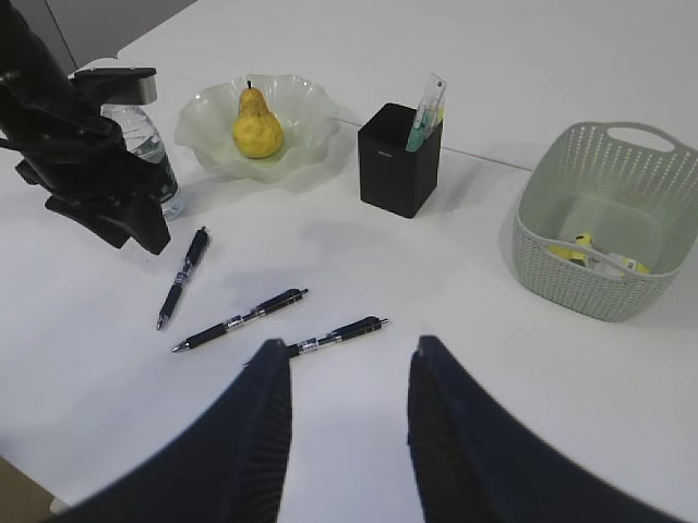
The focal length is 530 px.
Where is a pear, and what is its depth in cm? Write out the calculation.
Pixel: (257, 121)
Endpoints: (239, 103), (271, 156)
Span in the image = √((271 - 239)² + (156 - 103)²) = 62 px
True span ≈ 8.0 cm
Depth = focal length × true span / span in the image = 530 × 8.0 / 62 = 68.4 cm
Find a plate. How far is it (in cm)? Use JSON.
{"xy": [206, 114], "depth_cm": 76.4}
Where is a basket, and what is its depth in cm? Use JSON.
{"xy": [567, 274], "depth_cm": 49.6}
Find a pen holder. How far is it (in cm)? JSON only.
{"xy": [399, 157], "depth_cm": 58.6}
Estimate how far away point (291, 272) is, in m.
0.599
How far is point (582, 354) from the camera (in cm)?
50.7
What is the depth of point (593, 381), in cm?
48.7
